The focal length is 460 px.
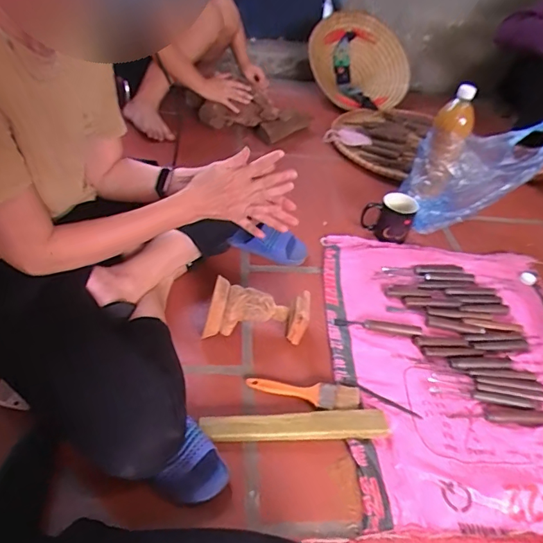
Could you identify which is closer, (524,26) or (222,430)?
(222,430)

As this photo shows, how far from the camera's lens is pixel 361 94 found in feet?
5.212

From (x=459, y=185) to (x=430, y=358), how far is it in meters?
0.447

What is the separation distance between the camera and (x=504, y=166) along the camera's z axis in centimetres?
99.6

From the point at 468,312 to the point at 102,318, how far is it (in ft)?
2.245

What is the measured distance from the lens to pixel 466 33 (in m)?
1.606

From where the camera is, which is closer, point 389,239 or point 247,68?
point 389,239

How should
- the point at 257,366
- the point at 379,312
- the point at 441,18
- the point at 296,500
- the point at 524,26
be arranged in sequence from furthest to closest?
the point at 441,18 > the point at 524,26 > the point at 379,312 > the point at 257,366 > the point at 296,500

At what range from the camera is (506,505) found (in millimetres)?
630

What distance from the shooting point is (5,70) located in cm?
54.6

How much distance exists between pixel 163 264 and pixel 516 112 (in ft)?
4.427

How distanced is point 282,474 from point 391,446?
0.170m

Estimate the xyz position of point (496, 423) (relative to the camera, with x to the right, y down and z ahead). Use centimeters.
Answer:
(35.9, 24.2, 72.7)

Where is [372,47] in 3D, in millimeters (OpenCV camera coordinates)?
(350, -775, 1578)

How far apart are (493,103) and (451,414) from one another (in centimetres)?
123.0

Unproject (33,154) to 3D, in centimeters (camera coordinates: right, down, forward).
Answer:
(-34.1, -16.8, 65.1)

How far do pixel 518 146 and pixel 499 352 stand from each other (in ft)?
1.532

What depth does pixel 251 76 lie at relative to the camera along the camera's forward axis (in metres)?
1.371

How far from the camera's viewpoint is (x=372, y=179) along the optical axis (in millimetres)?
1317

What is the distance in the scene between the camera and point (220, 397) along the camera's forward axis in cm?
71.3

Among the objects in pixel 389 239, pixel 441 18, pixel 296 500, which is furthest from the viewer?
pixel 441 18

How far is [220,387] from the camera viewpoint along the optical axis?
28.54 inches

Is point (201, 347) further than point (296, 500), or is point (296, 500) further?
point (201, 347)
